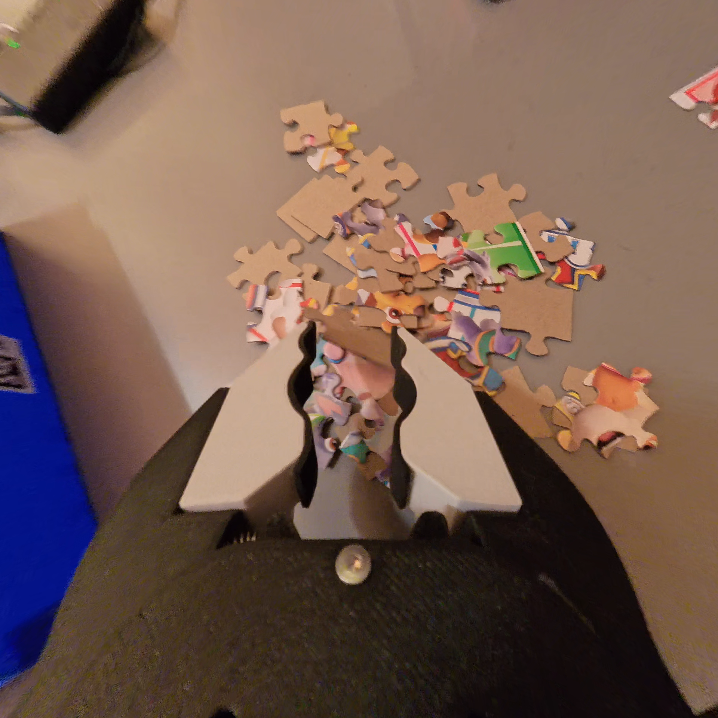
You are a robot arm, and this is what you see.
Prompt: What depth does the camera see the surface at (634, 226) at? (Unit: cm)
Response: 17.7

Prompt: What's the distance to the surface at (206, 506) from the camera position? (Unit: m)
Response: 0.062

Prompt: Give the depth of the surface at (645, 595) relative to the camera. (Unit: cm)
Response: 13.6

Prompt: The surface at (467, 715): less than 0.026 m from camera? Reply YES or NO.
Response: NO

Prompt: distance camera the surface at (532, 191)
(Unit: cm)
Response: 18.9

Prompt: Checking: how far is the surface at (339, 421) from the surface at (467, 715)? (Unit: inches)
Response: 5.2

